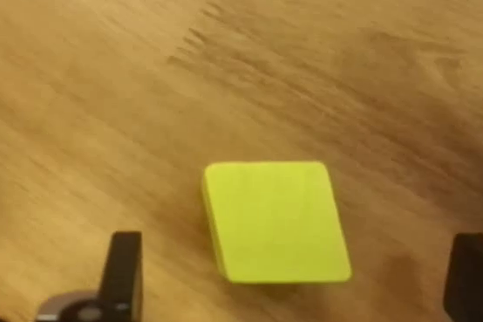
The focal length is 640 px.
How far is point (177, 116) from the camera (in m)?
0.184
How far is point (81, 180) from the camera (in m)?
0.183
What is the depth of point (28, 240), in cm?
18.2
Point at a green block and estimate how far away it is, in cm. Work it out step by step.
Position in the image: (280, 245)
Endpoints: (210, 223), (339, 222)
Apparent size = √((339 − 210)² + (223 − 222)²) = 129 px
Actual size ≈ 3.0 cm
Depth = focal length × actual size ÷ apparent size = 640 × 3.0 ÷ 129 = 14.9 cm
